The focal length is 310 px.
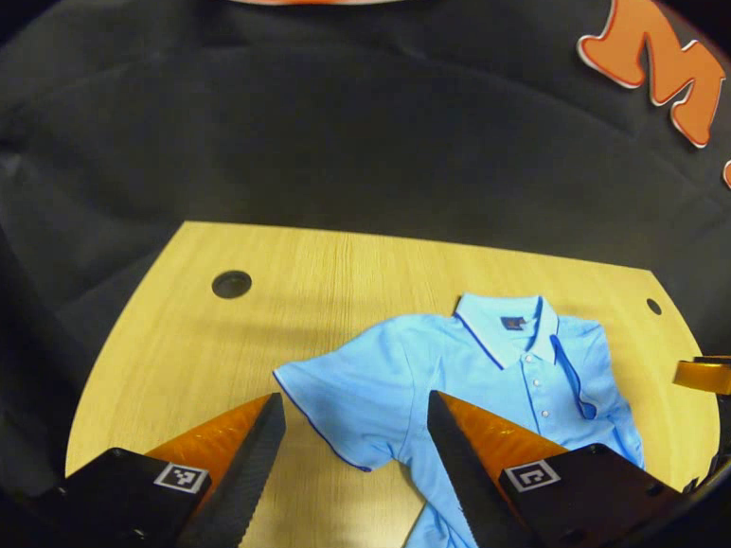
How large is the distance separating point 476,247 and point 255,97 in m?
0.414

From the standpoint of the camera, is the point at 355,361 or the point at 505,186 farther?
the point at 505,186

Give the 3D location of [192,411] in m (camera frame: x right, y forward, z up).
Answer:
(-0.161, 0.223, -0.146)

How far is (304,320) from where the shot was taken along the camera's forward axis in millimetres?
335

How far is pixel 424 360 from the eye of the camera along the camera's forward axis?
31.4 centimetres

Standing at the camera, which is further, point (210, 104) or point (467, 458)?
point (210, 104)

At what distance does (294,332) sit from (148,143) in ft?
1.116

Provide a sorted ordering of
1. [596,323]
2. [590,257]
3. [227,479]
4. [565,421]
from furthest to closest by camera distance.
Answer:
[590,257]
[596,323]
[565,421]
[227,479]

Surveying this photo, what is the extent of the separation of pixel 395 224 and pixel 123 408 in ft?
1.484

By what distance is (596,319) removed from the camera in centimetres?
39.0

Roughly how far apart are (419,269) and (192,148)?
0.365m

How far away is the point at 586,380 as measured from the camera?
0.951 feet

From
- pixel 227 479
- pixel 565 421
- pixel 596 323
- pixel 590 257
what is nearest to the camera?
pixel 227 479

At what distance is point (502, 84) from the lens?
0.246 m

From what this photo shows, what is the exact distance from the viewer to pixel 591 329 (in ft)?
1.180

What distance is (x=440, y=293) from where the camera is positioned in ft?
1.297

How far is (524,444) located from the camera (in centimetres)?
8.5

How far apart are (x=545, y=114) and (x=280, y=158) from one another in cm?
33.9

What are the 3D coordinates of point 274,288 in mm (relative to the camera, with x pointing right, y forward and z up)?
(-114, 364, -20)

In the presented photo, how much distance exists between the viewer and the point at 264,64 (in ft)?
0.768

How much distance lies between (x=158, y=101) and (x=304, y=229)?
30.9 cm

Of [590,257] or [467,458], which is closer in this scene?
[467,458]

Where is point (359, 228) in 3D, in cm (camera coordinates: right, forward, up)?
(-0.9, 46.7, 8.0)
